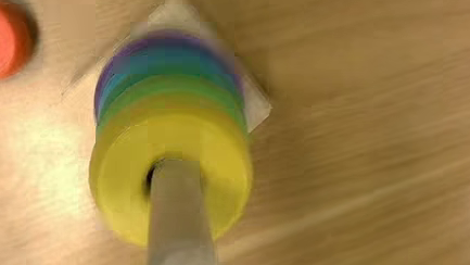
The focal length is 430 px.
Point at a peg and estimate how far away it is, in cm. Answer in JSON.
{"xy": [178, 249], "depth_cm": 7.6}
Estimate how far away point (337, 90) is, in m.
0.271
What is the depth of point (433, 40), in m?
0.271
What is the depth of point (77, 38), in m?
0.235
